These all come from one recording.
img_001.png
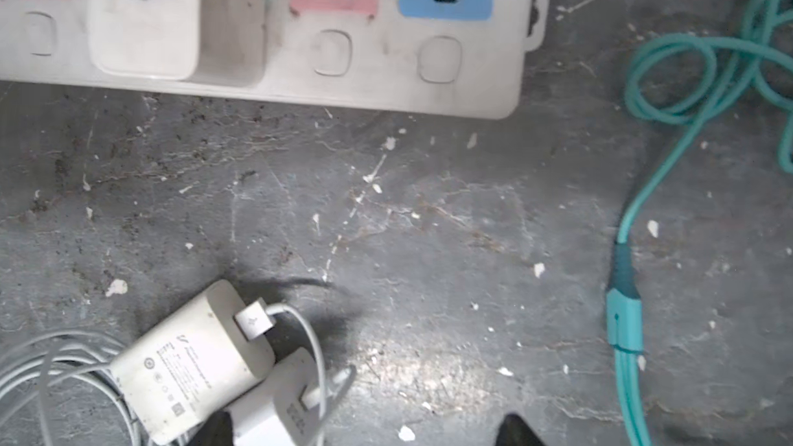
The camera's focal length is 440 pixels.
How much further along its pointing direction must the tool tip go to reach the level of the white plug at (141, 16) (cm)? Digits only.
6.3
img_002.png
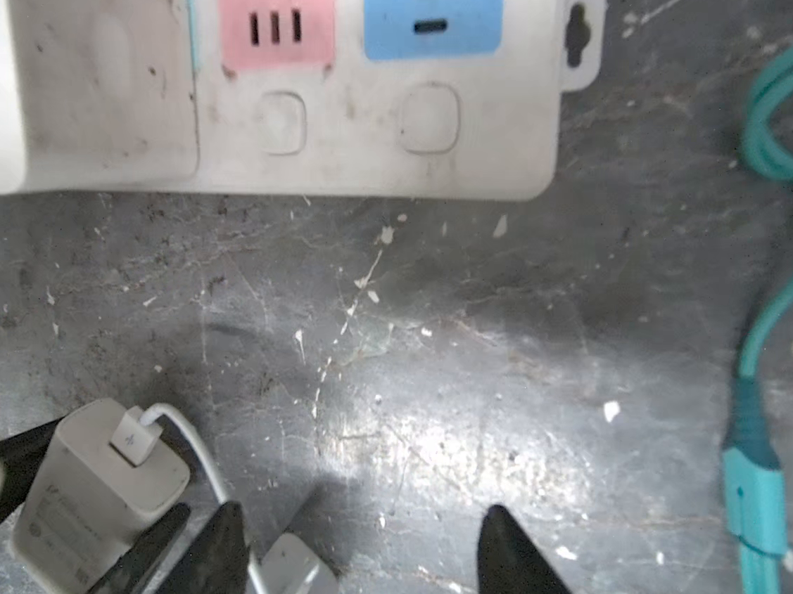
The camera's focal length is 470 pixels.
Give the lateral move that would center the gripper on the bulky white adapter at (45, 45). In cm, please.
6.0 left
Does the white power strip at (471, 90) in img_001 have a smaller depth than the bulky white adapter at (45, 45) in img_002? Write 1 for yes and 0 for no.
0
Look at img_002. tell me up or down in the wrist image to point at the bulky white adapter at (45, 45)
up
